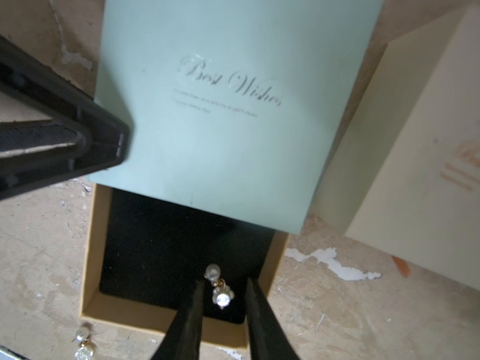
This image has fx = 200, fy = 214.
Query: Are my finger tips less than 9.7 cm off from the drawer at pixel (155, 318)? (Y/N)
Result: Y.
